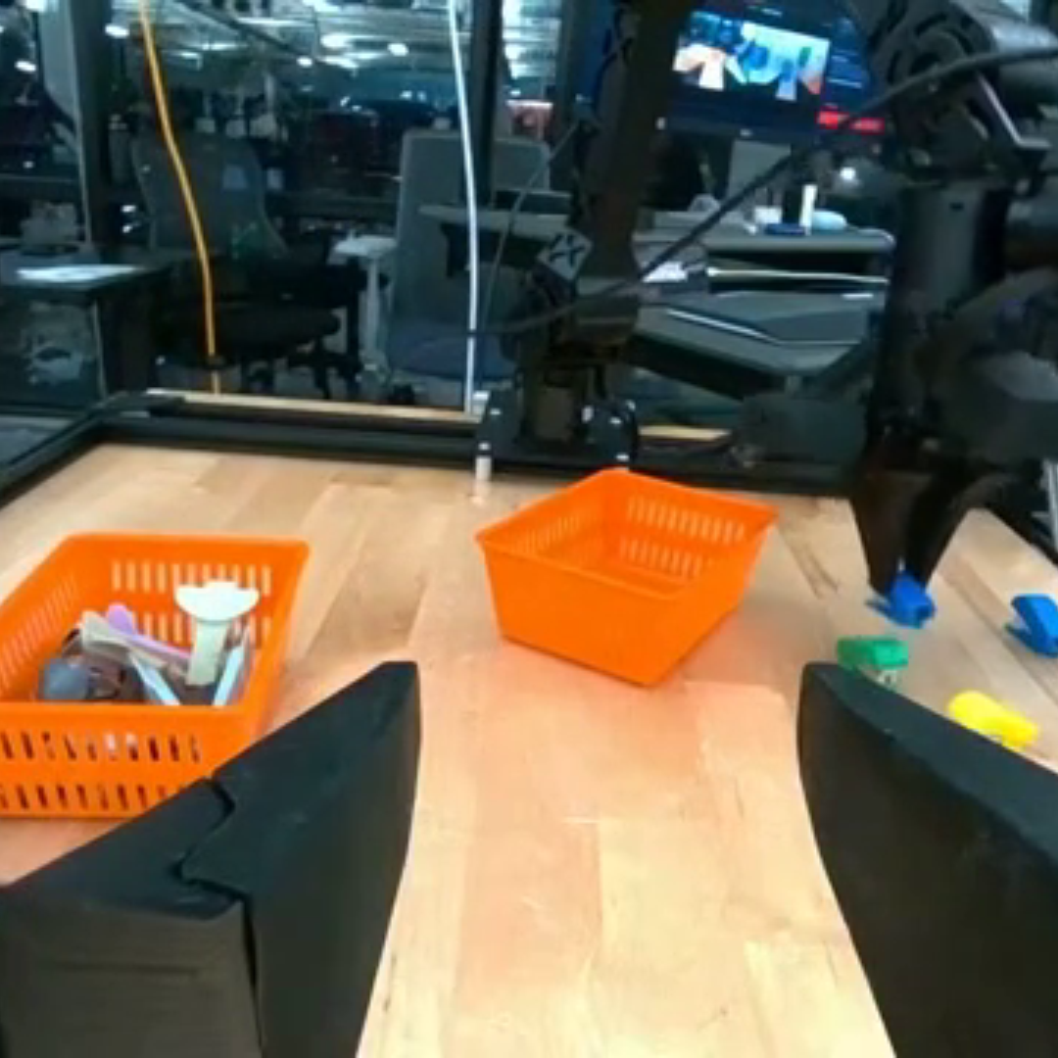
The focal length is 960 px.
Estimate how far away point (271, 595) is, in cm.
45.4
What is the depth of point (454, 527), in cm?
65.8
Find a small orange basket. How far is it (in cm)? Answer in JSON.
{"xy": [662, 527], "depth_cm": 58.7}
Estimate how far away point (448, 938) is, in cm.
31.3
